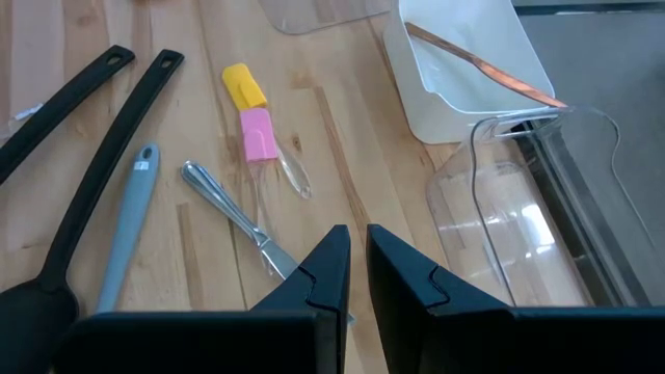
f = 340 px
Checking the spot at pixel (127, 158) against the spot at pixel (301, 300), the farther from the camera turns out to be the spot at pixel (127, 158).
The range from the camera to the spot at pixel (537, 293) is 14.1 inches.
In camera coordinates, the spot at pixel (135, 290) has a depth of 11.1 inches.
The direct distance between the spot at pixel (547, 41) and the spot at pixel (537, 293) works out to 82.1 inches.
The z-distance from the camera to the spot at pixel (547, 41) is 75.4 inches.
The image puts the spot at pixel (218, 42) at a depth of 15.3 inches.
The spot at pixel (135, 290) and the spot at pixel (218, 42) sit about 10.9 inches from each other.
